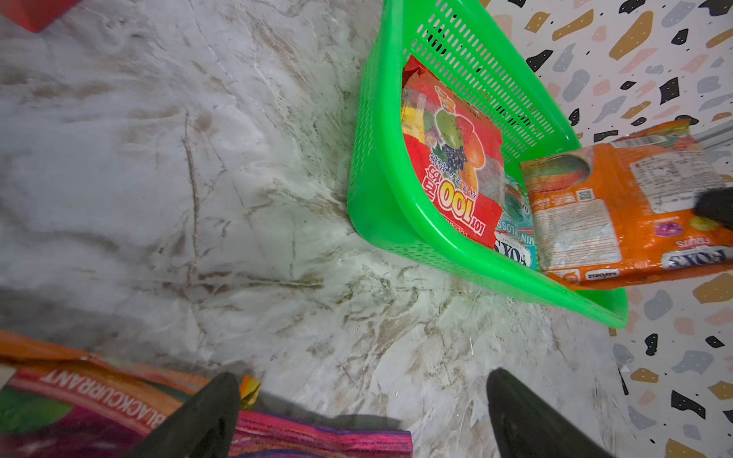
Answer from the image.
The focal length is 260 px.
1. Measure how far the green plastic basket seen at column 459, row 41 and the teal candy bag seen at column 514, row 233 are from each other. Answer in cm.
20.2
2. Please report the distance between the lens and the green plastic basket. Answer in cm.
26.1
